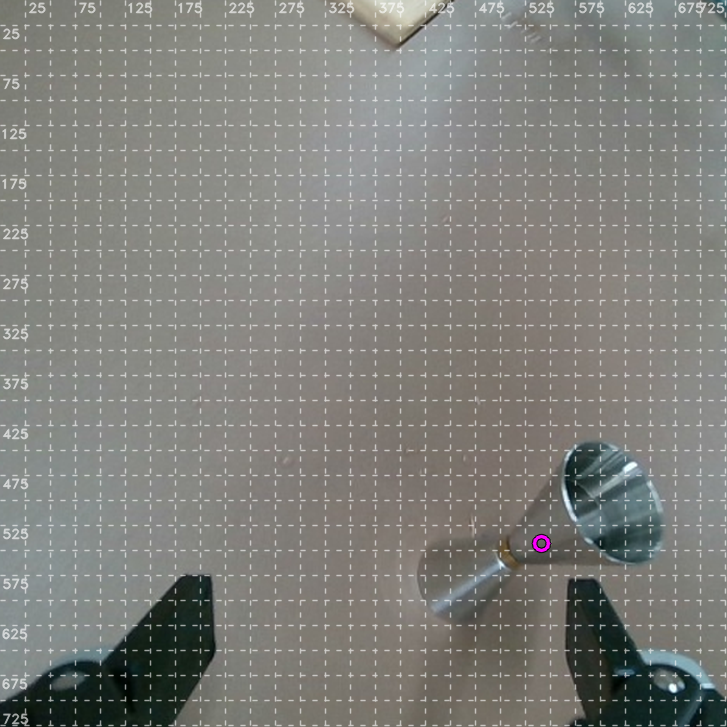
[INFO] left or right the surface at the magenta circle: Right
